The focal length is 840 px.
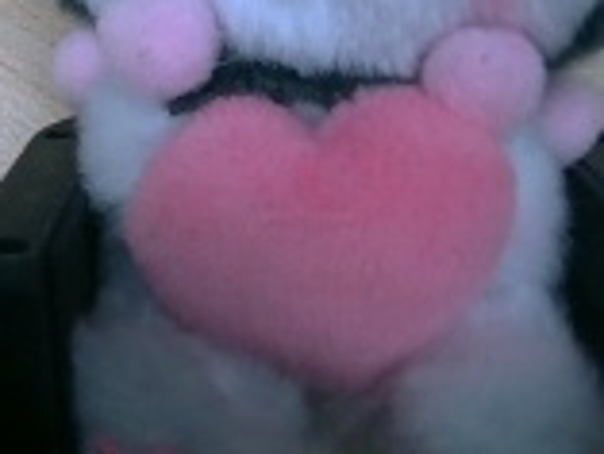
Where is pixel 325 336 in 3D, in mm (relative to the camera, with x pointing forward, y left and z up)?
(77, -2, -10)

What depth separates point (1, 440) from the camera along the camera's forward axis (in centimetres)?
7.7

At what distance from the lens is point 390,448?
0.263 feet

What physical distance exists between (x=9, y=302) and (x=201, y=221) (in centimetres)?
1.8

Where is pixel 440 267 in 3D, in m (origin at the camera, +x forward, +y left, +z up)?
(0.076, -0.012, -0.003)

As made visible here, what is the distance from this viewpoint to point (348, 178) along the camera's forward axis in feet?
0.241

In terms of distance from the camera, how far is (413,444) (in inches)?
3.10

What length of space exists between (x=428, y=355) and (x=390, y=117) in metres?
0.022

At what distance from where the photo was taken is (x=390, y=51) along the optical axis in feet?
0.244

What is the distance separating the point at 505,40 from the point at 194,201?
0.102 feet

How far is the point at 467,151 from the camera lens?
0.075 m

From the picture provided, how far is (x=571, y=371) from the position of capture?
0.267 feet

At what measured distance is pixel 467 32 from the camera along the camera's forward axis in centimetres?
7.3

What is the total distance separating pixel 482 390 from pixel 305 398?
16mm

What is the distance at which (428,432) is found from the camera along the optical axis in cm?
7.8

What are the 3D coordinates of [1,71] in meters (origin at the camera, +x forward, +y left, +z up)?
(0.111, 0.041, 0.021)

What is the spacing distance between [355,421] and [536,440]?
16 millimetres
